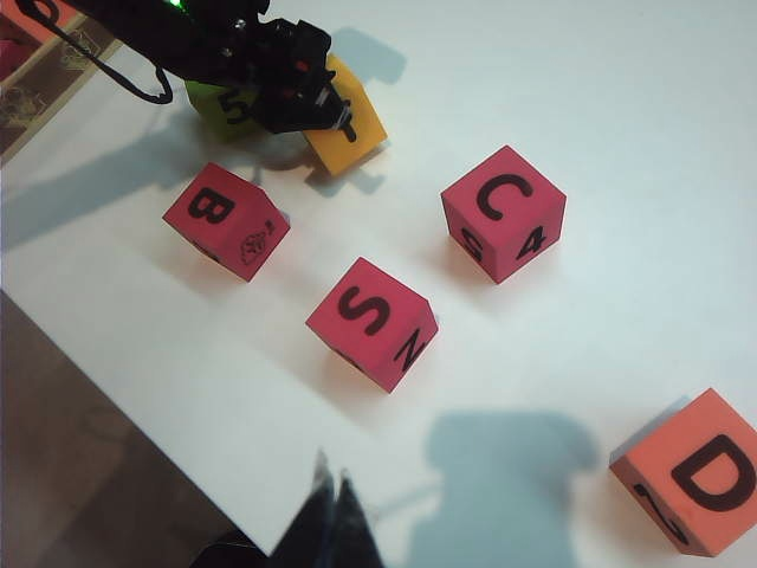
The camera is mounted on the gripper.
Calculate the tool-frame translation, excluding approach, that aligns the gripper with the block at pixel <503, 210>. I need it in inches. right: 2.8 inches / down: 1.7 inches
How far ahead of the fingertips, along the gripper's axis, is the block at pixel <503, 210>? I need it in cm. 22.1 centimeters
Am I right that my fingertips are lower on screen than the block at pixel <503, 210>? yes
